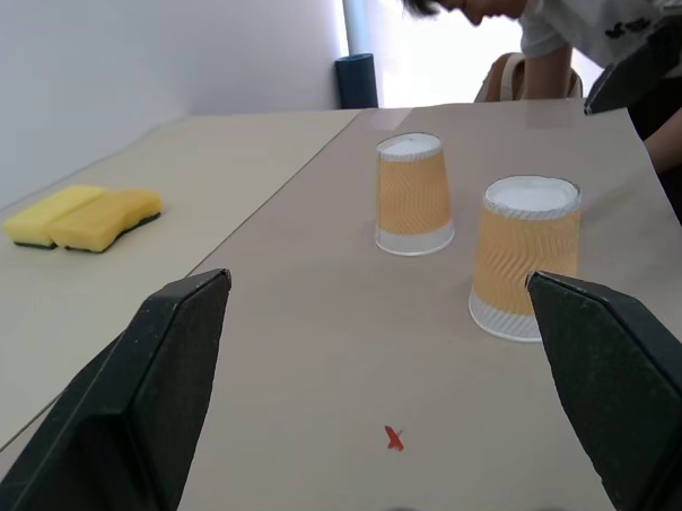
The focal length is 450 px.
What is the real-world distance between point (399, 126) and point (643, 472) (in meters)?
0.66

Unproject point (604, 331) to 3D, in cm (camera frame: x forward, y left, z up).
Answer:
(7.4, -4.4, -1.3)

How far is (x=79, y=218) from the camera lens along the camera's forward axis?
0.46 metres

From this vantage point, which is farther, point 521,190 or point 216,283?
point 521,190

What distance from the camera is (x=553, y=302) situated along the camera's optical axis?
9.3cm

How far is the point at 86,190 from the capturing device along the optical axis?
54.8 cm

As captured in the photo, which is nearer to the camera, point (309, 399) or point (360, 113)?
point (309, 399)

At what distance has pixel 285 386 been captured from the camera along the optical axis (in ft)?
0.86

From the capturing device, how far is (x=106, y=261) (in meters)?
0.43

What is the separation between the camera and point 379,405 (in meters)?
0.24

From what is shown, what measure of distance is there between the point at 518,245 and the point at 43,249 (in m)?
0.48

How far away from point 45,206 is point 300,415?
1.485 feet

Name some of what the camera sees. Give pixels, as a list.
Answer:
- person (556, 32)

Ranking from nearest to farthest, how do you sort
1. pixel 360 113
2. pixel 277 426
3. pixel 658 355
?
pixel 658 355 → pixel 277 426 → pixel 360 113

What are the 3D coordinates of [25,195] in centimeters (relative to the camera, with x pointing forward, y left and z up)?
(66.5, 47.6, 9.1)

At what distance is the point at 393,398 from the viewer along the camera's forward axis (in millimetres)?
243

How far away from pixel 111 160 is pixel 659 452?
85.8 centimetres

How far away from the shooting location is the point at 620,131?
55.1cm
